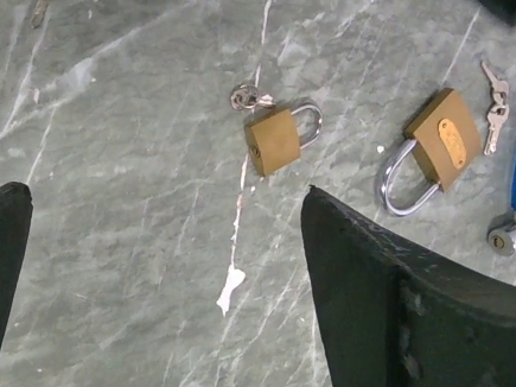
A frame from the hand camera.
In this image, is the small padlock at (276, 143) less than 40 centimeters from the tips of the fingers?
Yes.
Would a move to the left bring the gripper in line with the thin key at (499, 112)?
No.
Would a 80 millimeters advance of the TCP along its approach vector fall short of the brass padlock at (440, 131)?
Yes.
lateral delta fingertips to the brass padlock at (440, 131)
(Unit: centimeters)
In the left-right direction, the brass padlock at (440, 131) is displaced from the claw by 19.7 centimeters right.
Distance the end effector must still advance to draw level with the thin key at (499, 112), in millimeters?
The along-axis distance from the fingertips to the thin key at (499, 112) works out to 206 millimeters.
